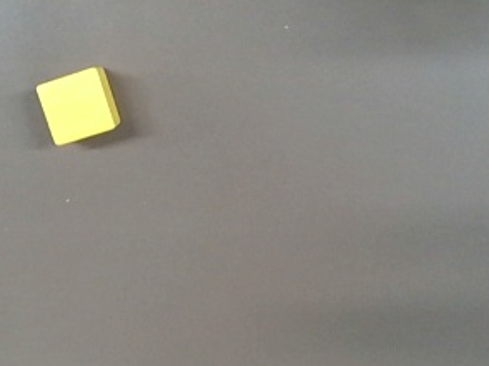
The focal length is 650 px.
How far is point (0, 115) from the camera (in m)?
0.550
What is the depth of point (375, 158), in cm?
54.0
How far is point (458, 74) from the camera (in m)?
0.520
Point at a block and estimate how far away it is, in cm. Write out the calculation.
Position in the image: (77, 107)
Endpoints: (46, 118), (114, 95)
Size in pixels = sqrt((114 - 46)**2 + (118 - 95)**2) = 72 px
True size ~ 5.6 cm
Depth = focal length * true size / size in pixels = 650 * 5.6 / 72 = 50.6 cm
